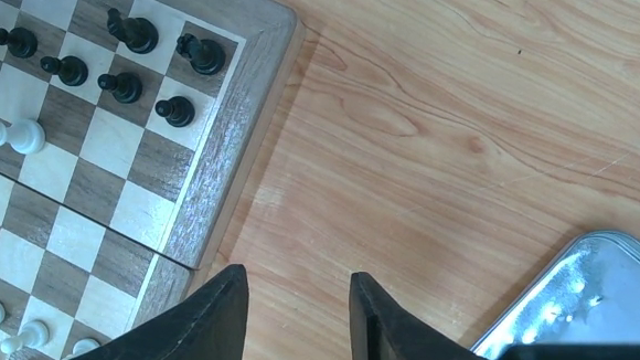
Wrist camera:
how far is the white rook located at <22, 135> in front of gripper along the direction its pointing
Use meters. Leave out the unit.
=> 0.115
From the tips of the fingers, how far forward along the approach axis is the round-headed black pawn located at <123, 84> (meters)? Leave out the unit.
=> 0.126
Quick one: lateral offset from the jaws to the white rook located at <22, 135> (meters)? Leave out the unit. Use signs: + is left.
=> 0.152
